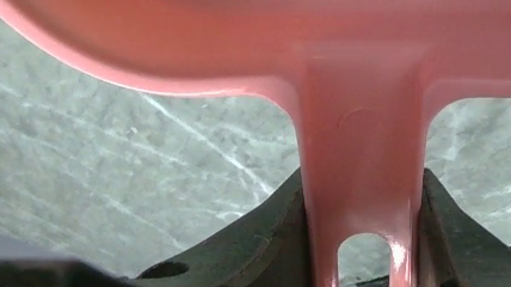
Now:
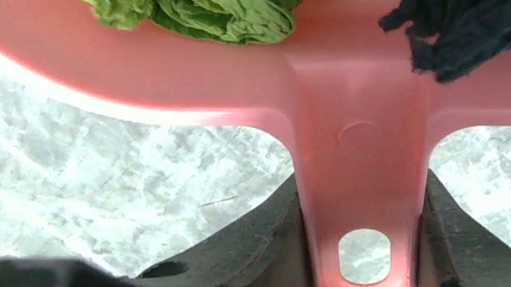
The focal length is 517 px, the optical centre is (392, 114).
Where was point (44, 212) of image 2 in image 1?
[207, 131]
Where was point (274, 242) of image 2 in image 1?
on the gripper
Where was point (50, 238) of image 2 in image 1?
[210, 152]
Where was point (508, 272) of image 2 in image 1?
on the gripper
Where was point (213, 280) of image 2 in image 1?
on the gripper
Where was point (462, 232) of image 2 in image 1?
on the gripper
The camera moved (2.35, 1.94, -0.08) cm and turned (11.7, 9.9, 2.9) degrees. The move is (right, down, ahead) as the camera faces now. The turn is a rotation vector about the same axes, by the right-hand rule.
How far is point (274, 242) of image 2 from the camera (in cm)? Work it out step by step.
Same point in image 1: it moves with the camera, so can't triangulate
Depth ≈ 8.9 cm
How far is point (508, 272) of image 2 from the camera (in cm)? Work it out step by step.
Same point in image 1: it moves with the camera, so can't triangulate
Depth ≈ 7.5 cm
